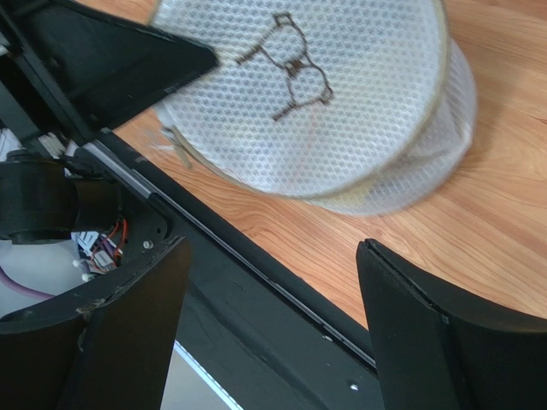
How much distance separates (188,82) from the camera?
210mm

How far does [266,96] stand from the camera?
0.215 m

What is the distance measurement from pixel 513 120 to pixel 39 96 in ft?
0.953

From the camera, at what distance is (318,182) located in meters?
0.235

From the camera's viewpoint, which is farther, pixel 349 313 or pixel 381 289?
pixel 349 313

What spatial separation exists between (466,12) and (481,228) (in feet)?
0.522

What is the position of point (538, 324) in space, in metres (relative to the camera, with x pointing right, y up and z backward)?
(0.049, -0.022, -0.070)

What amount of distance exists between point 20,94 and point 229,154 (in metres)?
0.107

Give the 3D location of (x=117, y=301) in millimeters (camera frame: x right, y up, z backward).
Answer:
(-35, -22, -87)

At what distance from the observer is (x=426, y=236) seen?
0.967ft

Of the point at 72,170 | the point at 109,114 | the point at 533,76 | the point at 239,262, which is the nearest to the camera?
the point at 109,114

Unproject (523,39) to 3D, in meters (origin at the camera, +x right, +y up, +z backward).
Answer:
(0.172, 0.114, -0.263)

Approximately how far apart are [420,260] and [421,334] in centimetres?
22.9

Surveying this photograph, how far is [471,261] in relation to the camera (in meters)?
0.279

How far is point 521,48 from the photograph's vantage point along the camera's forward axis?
26.4cm

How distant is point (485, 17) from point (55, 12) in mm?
276

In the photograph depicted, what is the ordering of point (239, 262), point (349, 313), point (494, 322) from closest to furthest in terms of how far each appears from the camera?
point (494, 322) < point (349, 313) < point (239, 262)

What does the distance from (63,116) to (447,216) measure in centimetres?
25.8

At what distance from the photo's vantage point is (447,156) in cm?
25.7

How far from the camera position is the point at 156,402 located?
0.113m

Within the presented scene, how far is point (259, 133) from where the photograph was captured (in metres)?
0.224

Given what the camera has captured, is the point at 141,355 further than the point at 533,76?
No

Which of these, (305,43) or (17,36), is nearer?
(17,36)
